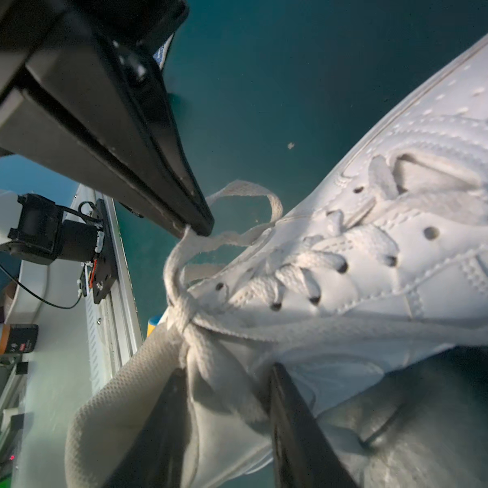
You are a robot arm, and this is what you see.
Question: Are my fingertips within 2 inches of the shoe? Write 1 for yes and 0 for no.
Answer: 0

